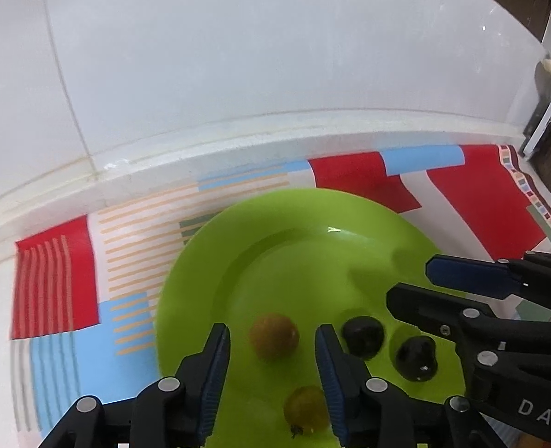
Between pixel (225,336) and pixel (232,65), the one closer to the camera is pixel (225,336).
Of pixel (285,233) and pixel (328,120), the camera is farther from pixel (328,120).
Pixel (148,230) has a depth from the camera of 21.0 cm.
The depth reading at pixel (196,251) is 18.7 cm.
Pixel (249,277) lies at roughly 19.1 cm from the camera.
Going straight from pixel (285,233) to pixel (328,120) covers 12.5 cm.
